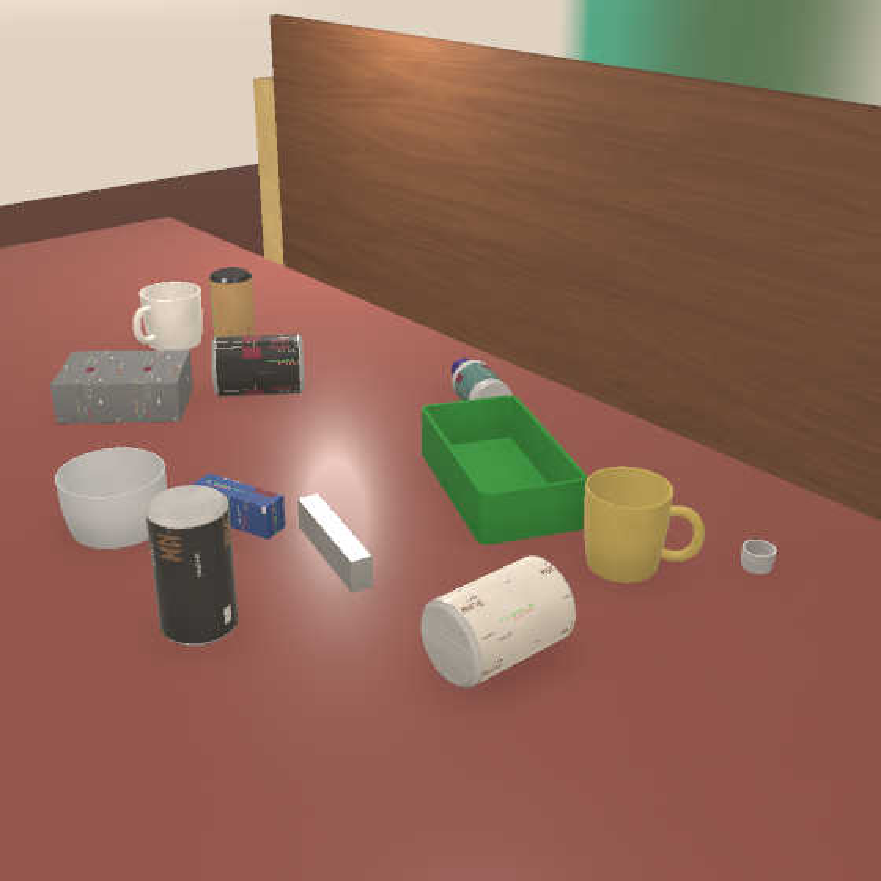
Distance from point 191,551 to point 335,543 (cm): 16
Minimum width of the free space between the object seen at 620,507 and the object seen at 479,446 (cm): 3
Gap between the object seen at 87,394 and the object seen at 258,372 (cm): 3
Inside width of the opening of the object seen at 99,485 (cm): 10
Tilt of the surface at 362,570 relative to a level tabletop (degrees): 90
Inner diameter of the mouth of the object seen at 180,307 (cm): 8
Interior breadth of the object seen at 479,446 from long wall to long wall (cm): 10
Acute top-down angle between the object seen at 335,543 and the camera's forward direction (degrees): 28
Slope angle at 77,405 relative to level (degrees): 90
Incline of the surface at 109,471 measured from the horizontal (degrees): 86
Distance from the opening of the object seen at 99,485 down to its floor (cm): 6
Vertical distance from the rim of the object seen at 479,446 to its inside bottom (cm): 5
